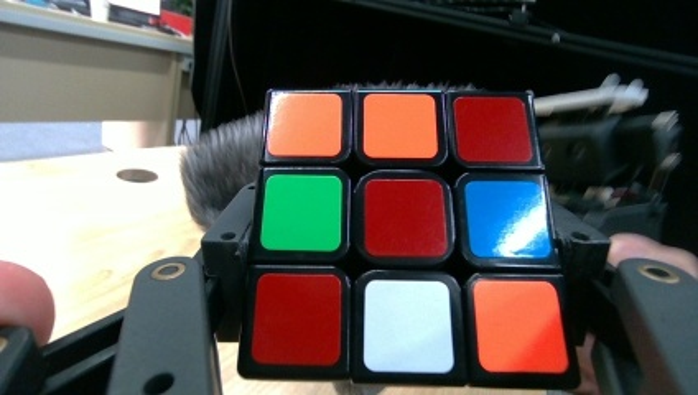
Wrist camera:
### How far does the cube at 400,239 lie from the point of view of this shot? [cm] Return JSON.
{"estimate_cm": 7.6}

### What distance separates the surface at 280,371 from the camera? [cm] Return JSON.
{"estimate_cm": 7.1}

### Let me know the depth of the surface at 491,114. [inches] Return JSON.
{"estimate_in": 3.3}

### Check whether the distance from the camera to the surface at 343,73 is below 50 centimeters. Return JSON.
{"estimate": false}

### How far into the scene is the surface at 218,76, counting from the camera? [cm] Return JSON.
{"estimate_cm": 143.1}

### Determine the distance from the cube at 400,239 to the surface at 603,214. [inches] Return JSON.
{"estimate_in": 5.1}

